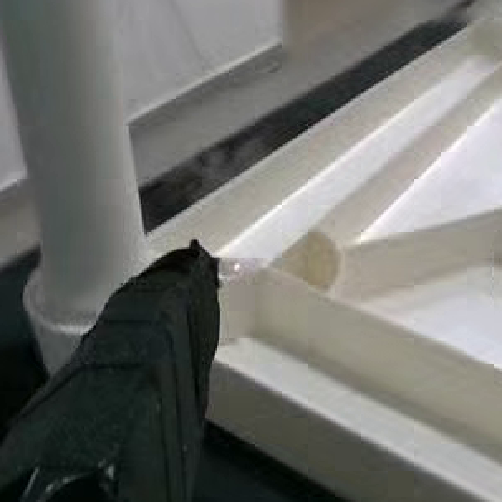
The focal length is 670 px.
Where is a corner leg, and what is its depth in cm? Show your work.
Pixel: (60, 55)
Edge pixels: (10, 88), (118, 71)
Size in pixels = sqrt((118 - 10)^2 + (88 - 71)^2) = 109 px
Real size ≈ 3.4 cm
Depth = focal length * real size / size in pixels = 670 * 3.4 / 109 = 20.9 cm
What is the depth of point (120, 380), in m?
0.068
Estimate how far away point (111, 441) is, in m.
0.061
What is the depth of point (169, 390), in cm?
7.4
